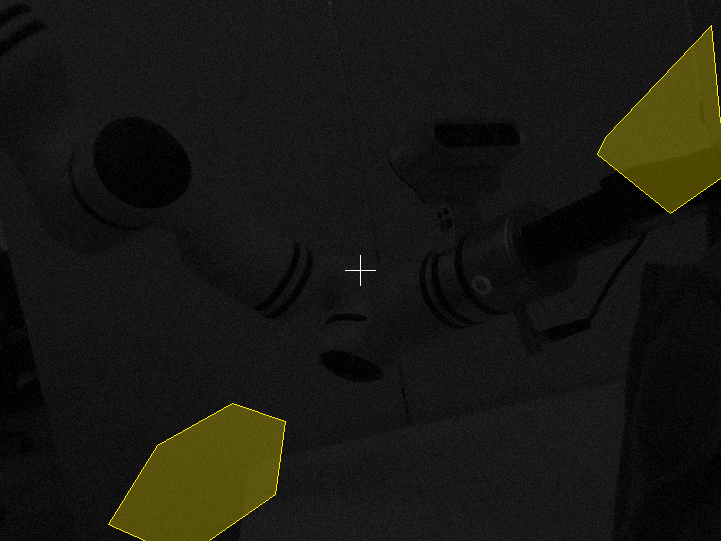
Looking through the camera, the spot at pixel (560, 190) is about 91.4 centimeters away.
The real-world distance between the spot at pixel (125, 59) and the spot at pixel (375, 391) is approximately 47.6 centimeters.
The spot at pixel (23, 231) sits 89.2 centimeters from the camera.
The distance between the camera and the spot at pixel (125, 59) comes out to 86.2 centimeters.
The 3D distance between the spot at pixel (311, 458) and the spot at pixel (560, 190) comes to 42.6 centimeters.
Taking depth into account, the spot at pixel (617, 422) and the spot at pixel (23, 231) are 68.6 centimeters apart.
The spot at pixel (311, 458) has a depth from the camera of 89.9 centimeters.
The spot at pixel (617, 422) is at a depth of 82.5 centimeters.
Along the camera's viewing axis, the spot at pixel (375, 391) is 94.5 centimeters out.
